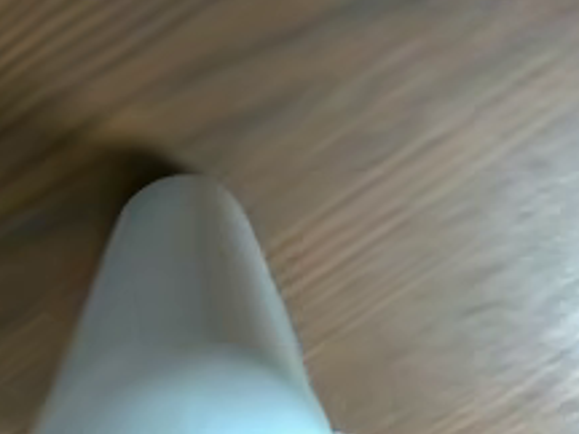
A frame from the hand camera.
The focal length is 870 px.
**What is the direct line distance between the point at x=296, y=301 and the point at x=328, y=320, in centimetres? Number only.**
0.7

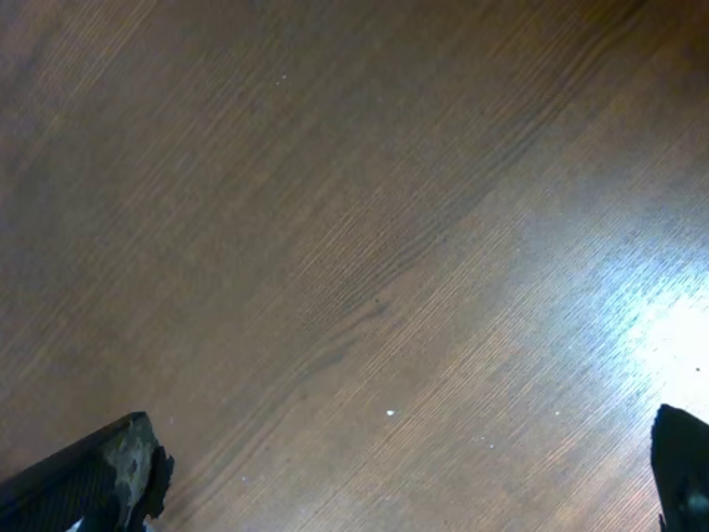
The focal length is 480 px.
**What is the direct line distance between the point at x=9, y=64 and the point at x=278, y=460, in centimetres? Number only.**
36.1

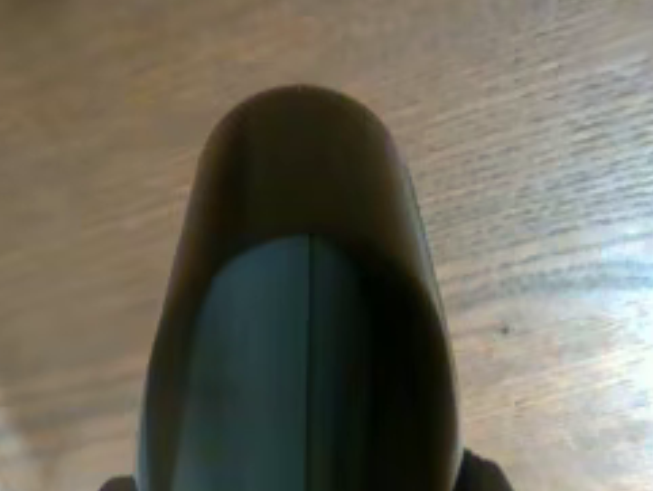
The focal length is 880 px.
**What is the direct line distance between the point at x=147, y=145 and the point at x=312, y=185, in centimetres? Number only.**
13.5

